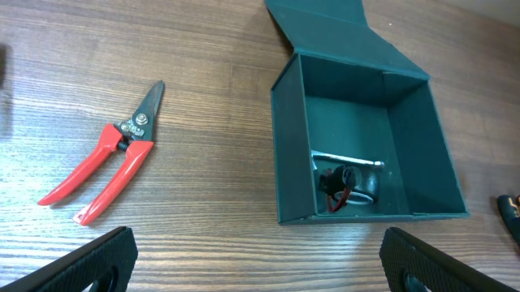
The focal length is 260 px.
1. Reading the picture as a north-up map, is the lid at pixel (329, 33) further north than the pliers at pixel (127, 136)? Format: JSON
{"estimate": "yes"}
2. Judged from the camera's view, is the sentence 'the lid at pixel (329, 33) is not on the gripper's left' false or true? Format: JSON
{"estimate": "true"}
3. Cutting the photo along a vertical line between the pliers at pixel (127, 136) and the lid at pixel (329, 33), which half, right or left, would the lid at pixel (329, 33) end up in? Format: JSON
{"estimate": "right"}
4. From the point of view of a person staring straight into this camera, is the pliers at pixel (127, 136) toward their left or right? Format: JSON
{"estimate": "right"}
